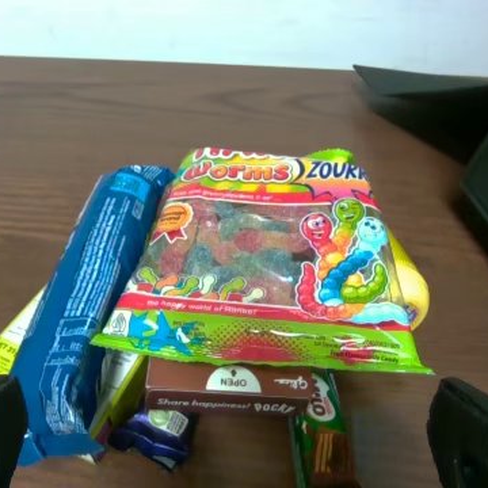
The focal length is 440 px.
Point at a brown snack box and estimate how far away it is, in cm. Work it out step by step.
Position in the image: (189, 387)
Edges: (147, 383), (312, 393)
Apparent size = sqrt((312 - 147)**2 + (393 - 383)**2) = 165 px
Real size ~ 7.3 cm
Depth = focal length * real size / apparent size = 440 * 7.3 / 165 = 19.5 cm
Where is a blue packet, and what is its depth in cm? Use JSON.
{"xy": [56, 366], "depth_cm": 18.2}
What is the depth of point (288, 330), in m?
0.190
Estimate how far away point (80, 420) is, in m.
0.178
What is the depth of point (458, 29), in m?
0.562
